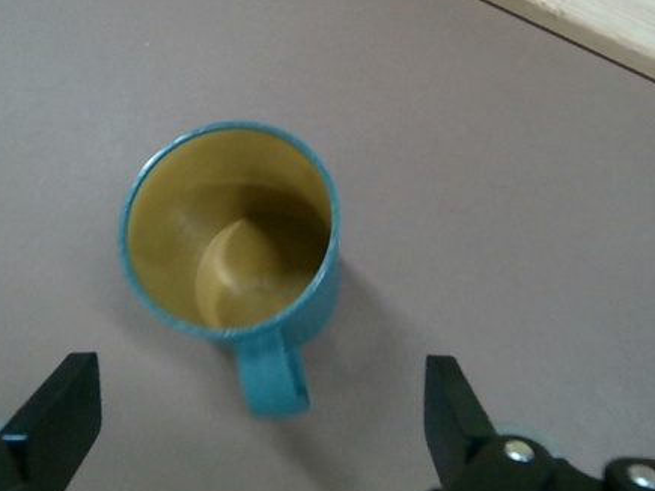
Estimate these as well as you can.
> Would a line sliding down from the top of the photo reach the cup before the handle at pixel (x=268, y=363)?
yes
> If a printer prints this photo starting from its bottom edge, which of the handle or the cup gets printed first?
the handle
